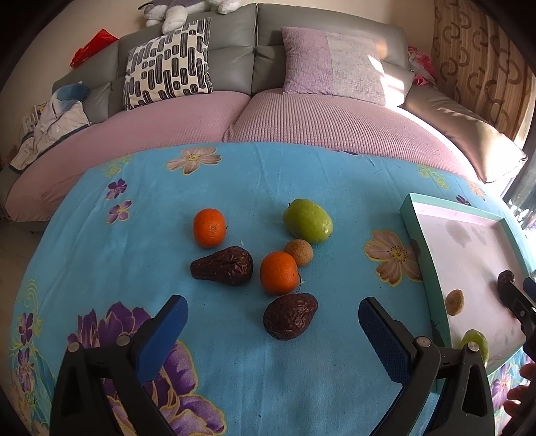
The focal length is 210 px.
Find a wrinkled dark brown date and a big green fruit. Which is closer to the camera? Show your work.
Wrinkled dark brown date: at (229, 265), depth ≈ 16.4 cm
Big green fruit: at (306, 220), depth ≈ 18.9 cm
Depths: 16.4 < 18.9
Answer: wrinkled dark brown date
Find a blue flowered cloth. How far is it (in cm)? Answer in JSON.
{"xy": [118, 249], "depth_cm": 19.1}
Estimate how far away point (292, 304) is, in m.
0.140
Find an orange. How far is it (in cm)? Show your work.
Pixel: (280, 277)
Endpoints: (260, 277), (297, 269)
Size in the image = √((297 - 260)² + (277 - 269)²) = 38 px
Physical size ≈ 3.0 cm
Depth = focal length × physical size / size in the image = 210 × 3.0 / 38 = 16.6 cm
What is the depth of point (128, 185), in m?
0.258
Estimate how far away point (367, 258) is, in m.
0.197
